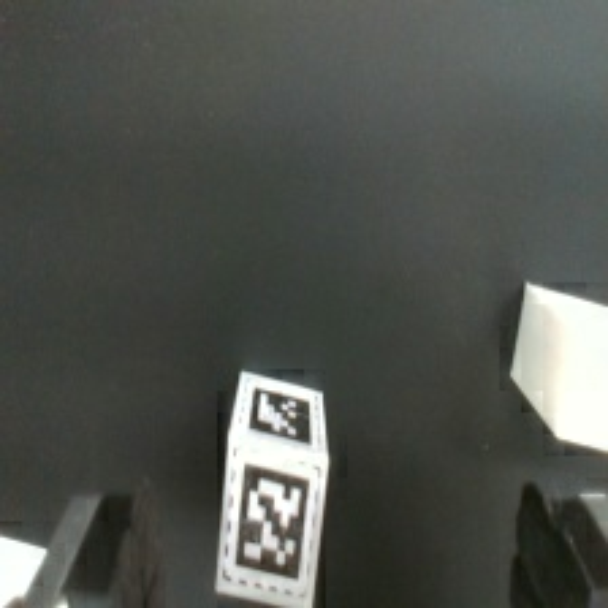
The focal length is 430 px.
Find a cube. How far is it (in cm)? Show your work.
Pixel: (278, 460)
Endpoints: (227, 486), (324, 494)
Apparent span = √((324 − 227)² + (494 − 486)²) = 97 px
Real span ≈ 3.1 cm
Depth = focal length × real span / apparent span = 430 × 3.1 / 97 = 13.7 cm
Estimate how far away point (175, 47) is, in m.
0.143
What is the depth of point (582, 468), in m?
0.169
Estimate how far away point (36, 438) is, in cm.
16.1
